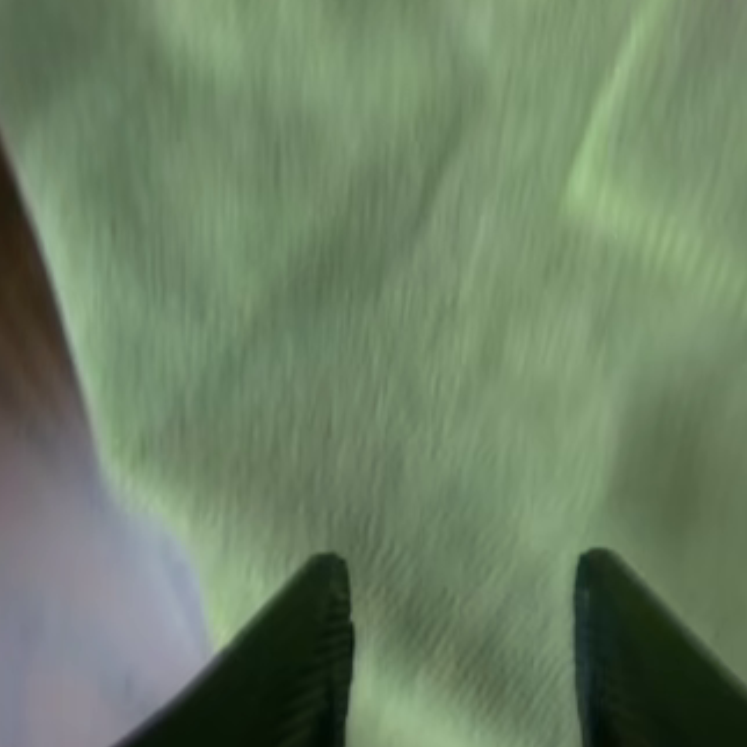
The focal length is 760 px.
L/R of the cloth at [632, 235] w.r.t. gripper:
Right.
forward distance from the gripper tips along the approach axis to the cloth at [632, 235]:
0.06 meters.
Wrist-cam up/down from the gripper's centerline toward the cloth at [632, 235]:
Up.
